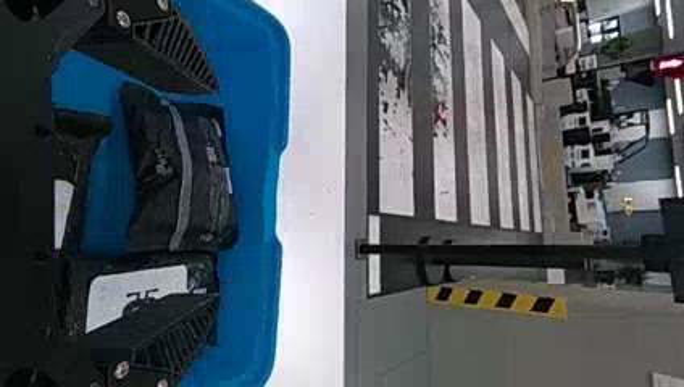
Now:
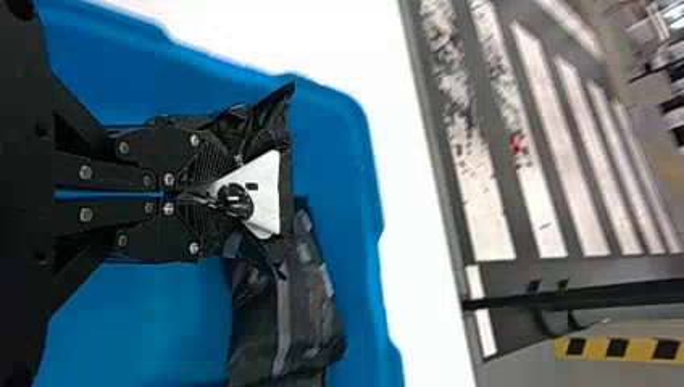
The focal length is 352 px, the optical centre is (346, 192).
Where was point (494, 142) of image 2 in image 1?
[418, 107]
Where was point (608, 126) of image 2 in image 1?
[518, 117]
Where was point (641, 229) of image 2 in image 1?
[519, 208]
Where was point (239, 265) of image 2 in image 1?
[148, 153]
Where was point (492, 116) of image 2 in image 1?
[422, 83]
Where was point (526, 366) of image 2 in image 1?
[402, 306]
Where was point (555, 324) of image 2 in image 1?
[433, 276]
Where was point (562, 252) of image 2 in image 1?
[453, 217]
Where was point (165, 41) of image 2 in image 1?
out of view
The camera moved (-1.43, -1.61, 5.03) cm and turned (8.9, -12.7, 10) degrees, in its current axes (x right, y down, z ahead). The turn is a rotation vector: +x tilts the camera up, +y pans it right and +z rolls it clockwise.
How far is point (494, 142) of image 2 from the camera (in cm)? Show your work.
Same point in image 1: (418, 107)
Lens distortion: small
With the camera's turn undone = (418, 107) rotated by (-8.9, 12.7, -10) degrees = (489, 141)
Shift in x = 489 - 494 = -5 px, too small to triangulate
Depth by eye ≈ 236.6 cm
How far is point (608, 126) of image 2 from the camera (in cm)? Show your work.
Same point in image 1: (518, 117)
Lens distortion: small
With the camera's turn undone = (518, 117) rotated by (-8.9, 12.7, -10) degrees = (607, 127)
Shift in x = 607 - 608 = -1 px, too small to triangulate
Depth by eye ≈ 451.4 cm
